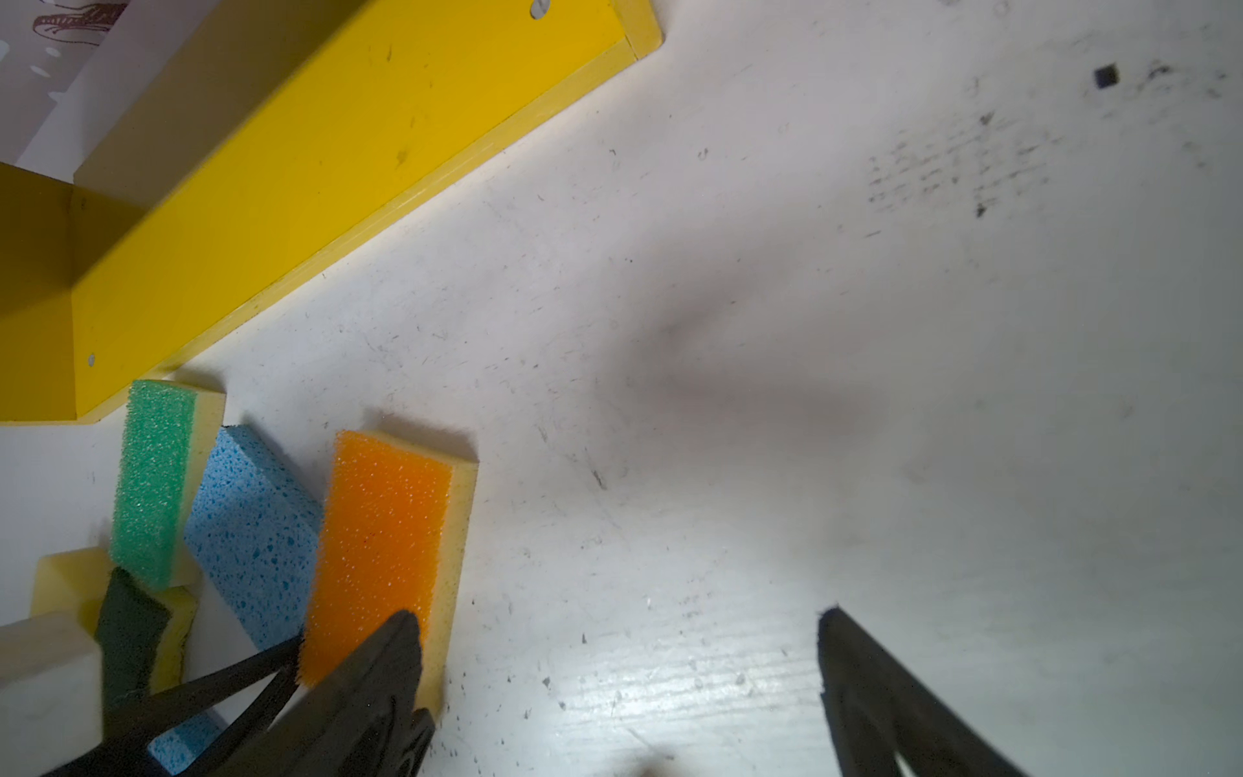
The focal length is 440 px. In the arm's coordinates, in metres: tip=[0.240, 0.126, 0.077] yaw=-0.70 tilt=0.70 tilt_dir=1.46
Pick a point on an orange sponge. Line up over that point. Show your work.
Orange sponge: pixel (399, 489)
Spot straight below the gripper: (696, 550)
Error right in the image: about -0.127 m
Error up in the image: about 0.016 m
Image right, in the arm's axes = (cos(yaw), sin(yaw)) = (cos(-0.70), sin(-0.70)) = (0.765, -0.644)
Image up, in the arm's axes = (-sin(yaw), cos(yaw)) = (0.644, 0.765)
Move = error right * image right + error up * image up = -0.127 * (0.765, -0.644) + 0.016 * (0.644, 0.765) = (-0.087, 0.094) m
Target = tip + move = (0.240, 0.126) + (-0.087, 0.094) = (0.153, 0.220) m
Distance to move = sqrt((-0.087)^2 + 0.094^2) = 0.128 m
Lined up already (within 0.02 m)? 0.128 >= 0.02, so no
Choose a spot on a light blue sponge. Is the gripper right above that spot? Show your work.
Light blue sponge: pixel (252, 527)
Spot straight below the gripper: (696, 550)
Error right in the image: about -0.243 m
Error up in the image: about -0.010 m, ignoring height (the point only appears above the landing spot because of the viewpoint)
Image right, in the arm's axes = (cos(yaw), sin(yaw)) = (cos(-0.70), sin(-0.70)) = (0.765, -0.644)
Image up, in the arm's axes = (-sin(yaw), cos(yaw)) = (0.644, 0.765)
Move = error right * image right + error up * image up = -0.243 * (0.765, -0.644) + (-0.010) * (0.644, 0.765) = (-0.192, 0.149) m
Target = tip + move = (0.240, 0.126) + (-0.192, 0.149) = (0.048, 0.275) m
Distance to move = sqrt((-0.192)^2 + 0.149^2) = 0.243 m
Lined up (within 0.02 m)? 0.243 >= 0.02, so no
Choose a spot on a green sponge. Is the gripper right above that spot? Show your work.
Green sponge: pixel (175, 416)
Spot straight below the gripper: (696, 550)
Error right in the image: about -0.317 m
Error up in the image: about 0.047 m
Image right, in the arm's axes = (cos(yaw), sin(yaw)) = (cos(-0.70), sin(-0.70)) = (0.765, -0.644)
Image up, in the arm's axes = (-sin(yaw), cos(yaw)) = (0.644, 0.765)
Move = error right * image right + error up * image up = -0.317 * (0.765, -0.644) + 0.047 * (0.644, 0.765) = (-0.212, 0.240) m
Target = tip + move = (0.240, 0.126) + (-0.212, 0.240) = (0.028, 0.366) m
Distance to move = sqrt((-0.212)^2 + 0.240^2) = 0.320 m
Lined up (within 0.02 m)? 0.320 >= 0.02, so no
